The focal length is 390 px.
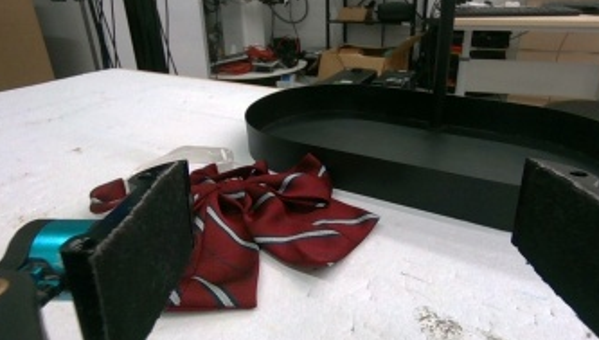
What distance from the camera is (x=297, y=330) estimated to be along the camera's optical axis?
0.160m

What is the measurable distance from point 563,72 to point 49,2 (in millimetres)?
2486

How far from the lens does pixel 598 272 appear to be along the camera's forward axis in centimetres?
6.9

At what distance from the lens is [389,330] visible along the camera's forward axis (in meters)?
0.157

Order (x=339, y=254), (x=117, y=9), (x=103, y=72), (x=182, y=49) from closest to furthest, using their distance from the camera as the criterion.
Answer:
(x=339, y=254) < (x=103, y=72) < (x=117, y=9) < (x=182, y=49)

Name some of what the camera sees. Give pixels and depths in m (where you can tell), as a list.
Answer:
- bow tie [265,220]
- tray [454,161]: 0.296 m

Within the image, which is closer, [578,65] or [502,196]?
[502,196]

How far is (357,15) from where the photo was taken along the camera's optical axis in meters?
3.005

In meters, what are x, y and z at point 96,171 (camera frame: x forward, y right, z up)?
(0.305, -0.156, -0.001)

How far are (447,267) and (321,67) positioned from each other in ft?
9.195

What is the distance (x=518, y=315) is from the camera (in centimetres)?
15.8

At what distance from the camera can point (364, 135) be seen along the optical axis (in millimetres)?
350

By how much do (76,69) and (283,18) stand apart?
187.5 centimetres

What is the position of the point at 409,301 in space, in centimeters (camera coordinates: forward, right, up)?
(16.9, 4.8, -5.7)

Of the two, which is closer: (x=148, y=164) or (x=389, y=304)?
(x=389, y=304)

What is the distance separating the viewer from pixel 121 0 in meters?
1.469

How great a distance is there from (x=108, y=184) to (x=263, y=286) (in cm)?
13.7

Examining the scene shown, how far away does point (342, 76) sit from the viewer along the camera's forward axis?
1802mm
